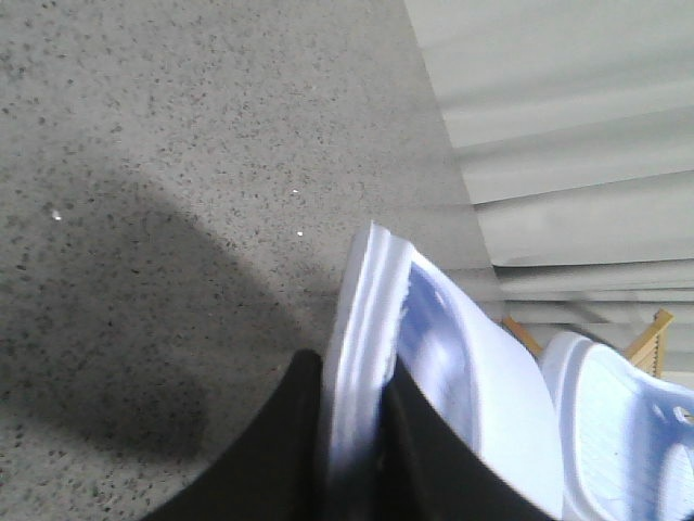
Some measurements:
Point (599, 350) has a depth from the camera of 12 inches.
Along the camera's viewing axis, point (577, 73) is 24 inches out.
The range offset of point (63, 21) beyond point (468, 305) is 2 inches.
